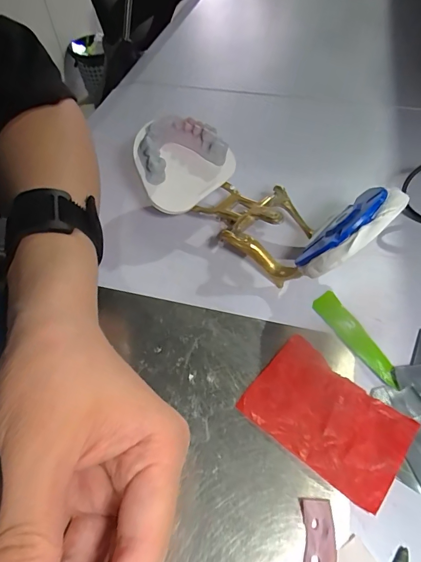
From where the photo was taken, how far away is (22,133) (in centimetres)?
27.6

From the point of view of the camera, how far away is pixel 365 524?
179 millimetres

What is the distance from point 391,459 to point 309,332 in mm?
81

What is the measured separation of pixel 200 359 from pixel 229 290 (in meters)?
0.055

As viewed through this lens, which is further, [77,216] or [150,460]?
[77,216]

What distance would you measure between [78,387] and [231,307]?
0.410ft

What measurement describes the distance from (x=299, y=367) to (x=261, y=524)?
83mm

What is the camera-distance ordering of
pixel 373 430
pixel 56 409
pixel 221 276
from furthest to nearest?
pixel 221 276 → pixel 373 430 → pixel 56 409

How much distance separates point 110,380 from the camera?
162 millimetres

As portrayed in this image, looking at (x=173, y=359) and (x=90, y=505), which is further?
(x=173, y=359)

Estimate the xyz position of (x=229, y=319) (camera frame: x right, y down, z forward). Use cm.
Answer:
(1.2, 2.5, 24.9)

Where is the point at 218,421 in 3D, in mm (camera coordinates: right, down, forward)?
(5, 78, 210)

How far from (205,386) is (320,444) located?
69 mm

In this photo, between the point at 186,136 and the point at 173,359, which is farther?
the point at 186,136

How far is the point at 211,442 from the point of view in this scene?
20.3 cm

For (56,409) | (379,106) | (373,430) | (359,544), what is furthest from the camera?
(379,106)

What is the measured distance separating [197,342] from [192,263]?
0.065 m

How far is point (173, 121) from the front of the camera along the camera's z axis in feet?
0.924

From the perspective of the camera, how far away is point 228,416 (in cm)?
21.1

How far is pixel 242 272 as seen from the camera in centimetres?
27.3

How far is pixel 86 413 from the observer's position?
0.149 meters

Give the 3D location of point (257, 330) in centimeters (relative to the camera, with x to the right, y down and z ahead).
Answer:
(3.0, 3.2, 24.4)

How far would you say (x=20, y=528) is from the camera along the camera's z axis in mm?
124
